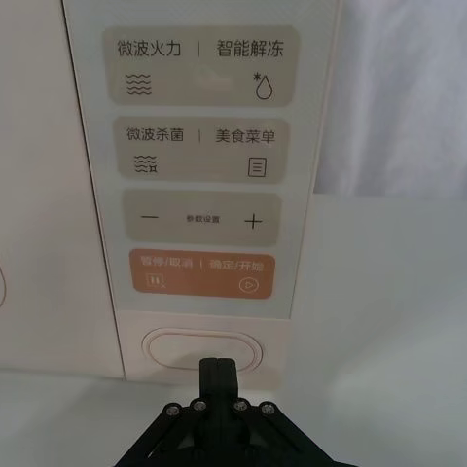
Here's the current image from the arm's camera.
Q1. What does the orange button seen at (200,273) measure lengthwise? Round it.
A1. 6 centimeters

